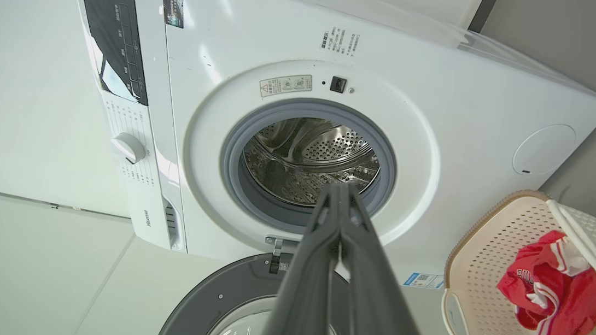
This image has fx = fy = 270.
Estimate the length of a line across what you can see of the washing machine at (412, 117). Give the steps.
Real size ≈ 82.4 cm
Edge pixels: (121, 178), (577, 83)
Size in the image = sqrt((577 - 121)^2 + (178 - 83)^2) = 466 px
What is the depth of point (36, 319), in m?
0.969
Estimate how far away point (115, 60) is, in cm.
37.7
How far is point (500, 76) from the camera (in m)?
0.389
